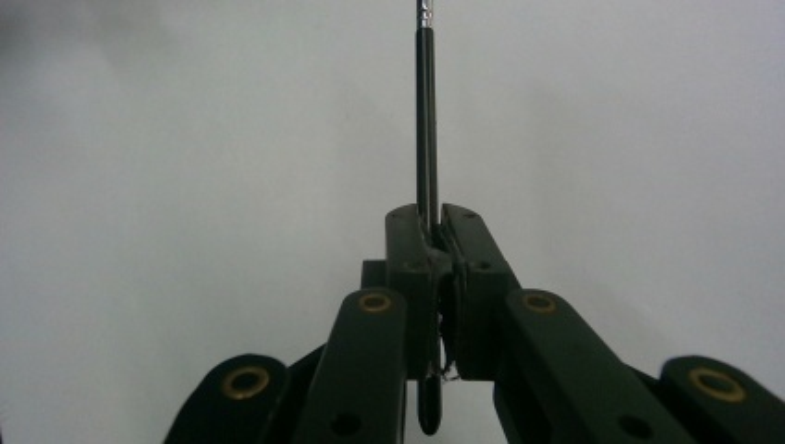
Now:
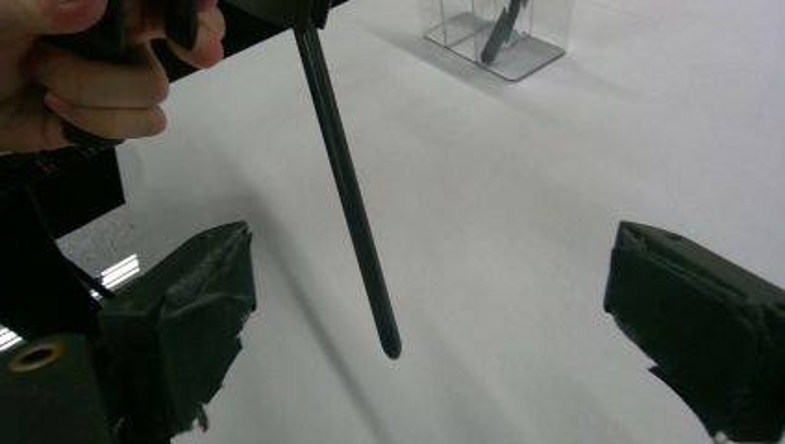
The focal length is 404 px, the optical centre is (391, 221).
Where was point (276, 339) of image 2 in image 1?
[80, 181]
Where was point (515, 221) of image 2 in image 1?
[323, 73]
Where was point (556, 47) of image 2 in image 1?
out of view
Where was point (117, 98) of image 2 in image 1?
out of view
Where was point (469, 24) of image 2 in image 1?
out of view
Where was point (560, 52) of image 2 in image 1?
out of view
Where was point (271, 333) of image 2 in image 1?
[75, 177]
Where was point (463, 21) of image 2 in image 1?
out of view
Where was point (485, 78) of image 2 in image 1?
out of view
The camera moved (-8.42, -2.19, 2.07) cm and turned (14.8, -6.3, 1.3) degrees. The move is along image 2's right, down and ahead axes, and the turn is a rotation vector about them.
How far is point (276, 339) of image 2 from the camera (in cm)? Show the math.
In image 1: (80, 181)
Lens distortion: small
With the camera's turn undone = (80, 181) rotated by (-14.8, 6.3, -1.3) degrees = (143, 291)
Disparity in x = 143 − 276 = -133 px
Pixels from centre = 143 − 391 = -248 px
Depth = (focal length × move right − pixels from centre × move ahead) ÷ disparity = (404 × (-8.42) − (-248) × 2.07) ÷ (-133) = (-3401.68 − (-513.36)) ÷ (-133) = -2888.32 ÷ (-133) = 21.7 cm
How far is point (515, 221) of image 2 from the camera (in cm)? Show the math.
In image 1: (323, 73)
Lens distortion: small
With the camera's turn undone = (323, 73) rotated by (-14.8, 6.3, -1.3) degrees = (369, 185)
Disparity in x = 369 − 515 = -146 px
Pixels from centre = 369 − 391 = -22 px
Depth = (focal length × move right − pixels from centre × move ahead) ÷ disparity = (404 × (-8.42) − (-22) × 2.07) ÷ (-146) = (-3401.68 − (-45.54)) ÷ (-146) = -3356.14 ÷ (-146) = 23.0 cm
